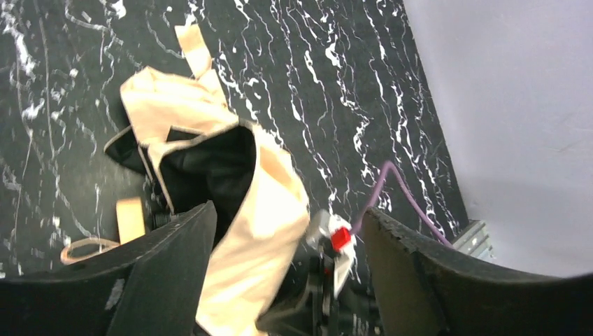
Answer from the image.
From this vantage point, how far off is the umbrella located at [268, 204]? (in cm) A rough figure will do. 22 cm.
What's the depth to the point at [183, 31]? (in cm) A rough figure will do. 37 cm.
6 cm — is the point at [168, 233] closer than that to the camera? Nope.
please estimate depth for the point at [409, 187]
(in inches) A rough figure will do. 22 in.
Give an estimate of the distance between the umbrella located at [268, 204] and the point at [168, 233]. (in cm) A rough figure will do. 12 cm.
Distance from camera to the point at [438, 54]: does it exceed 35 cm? Yep.
